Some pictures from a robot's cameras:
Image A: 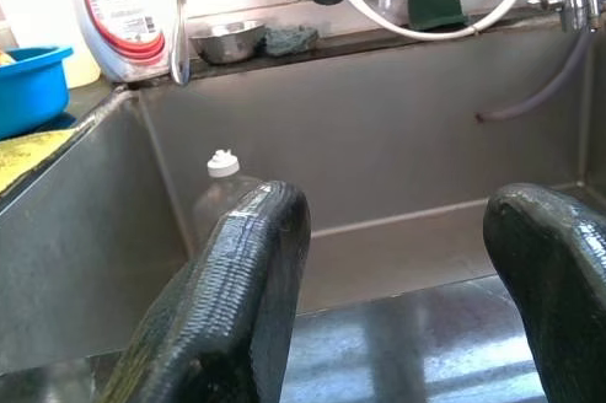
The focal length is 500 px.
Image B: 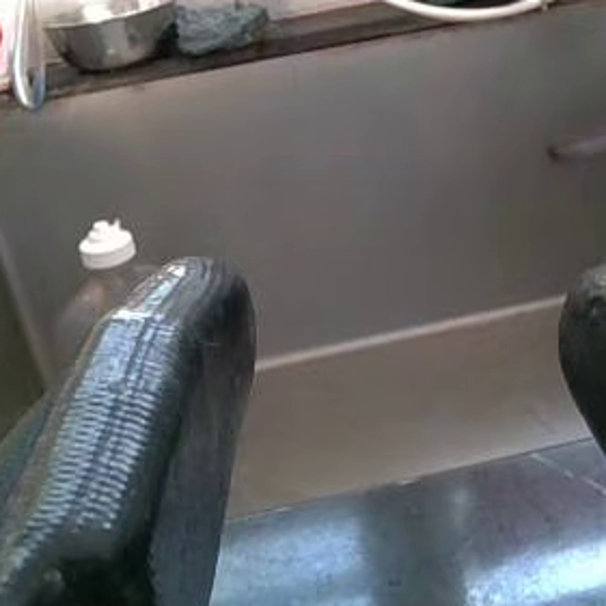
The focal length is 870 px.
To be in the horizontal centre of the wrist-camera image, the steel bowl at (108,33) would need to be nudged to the right.
